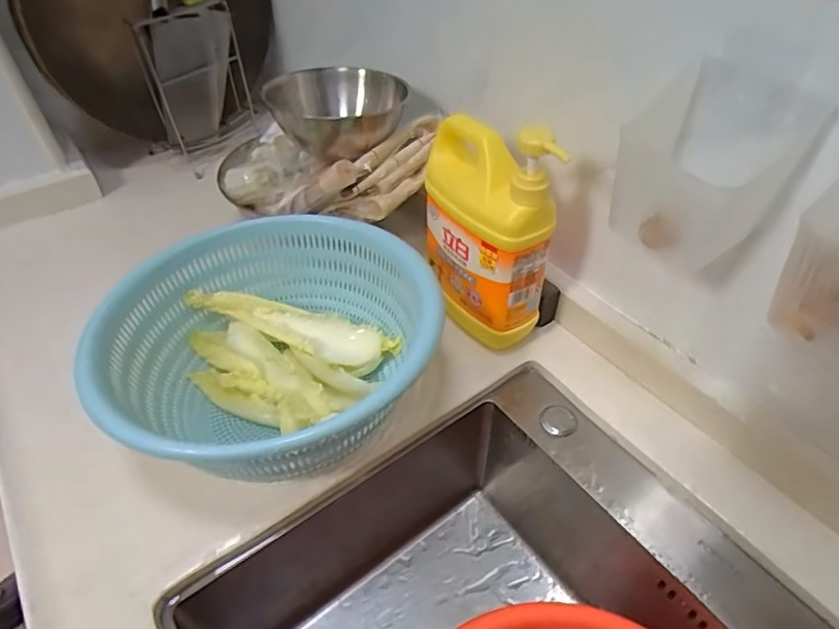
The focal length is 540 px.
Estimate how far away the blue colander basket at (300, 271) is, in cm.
51.9
